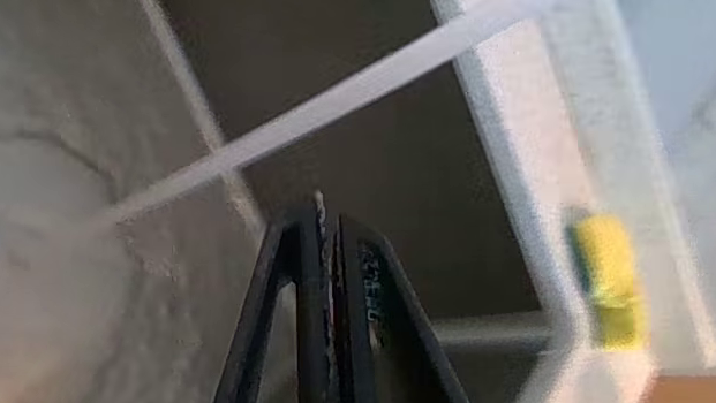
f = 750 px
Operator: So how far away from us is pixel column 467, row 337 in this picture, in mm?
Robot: 559 mm
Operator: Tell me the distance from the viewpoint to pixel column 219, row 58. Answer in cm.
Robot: 56.7 cm
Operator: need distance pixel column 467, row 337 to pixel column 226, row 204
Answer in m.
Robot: 0.216 m
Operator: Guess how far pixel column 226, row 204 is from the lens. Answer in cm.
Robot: 60.6 cm
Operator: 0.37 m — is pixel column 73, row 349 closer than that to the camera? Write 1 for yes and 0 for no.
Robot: 0
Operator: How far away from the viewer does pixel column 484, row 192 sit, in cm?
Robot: 52.3 cm
